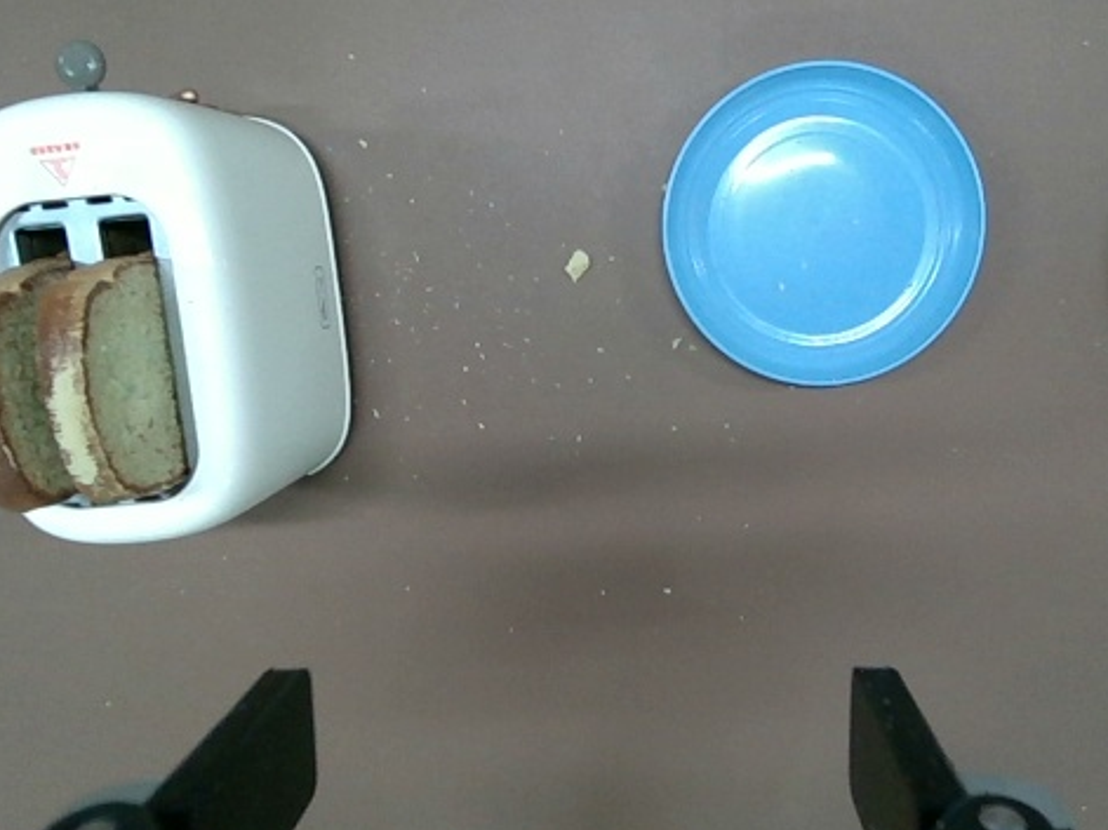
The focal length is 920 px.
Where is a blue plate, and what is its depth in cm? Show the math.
Position in the image: (826, 198)
Edge pixels: (824, 62), (824, 384)
Apparent size = 384 - 62 = 322 px
Real size ~ 20.0 cm
Depth = focal length * real size / apparent size = 920 * 20.0 / 322 = 57.1 cm
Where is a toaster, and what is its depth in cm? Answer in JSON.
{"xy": [95, 175], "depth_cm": 43.0}
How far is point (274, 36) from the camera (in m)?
0.579
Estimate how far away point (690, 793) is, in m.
0.634
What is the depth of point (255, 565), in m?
0.622
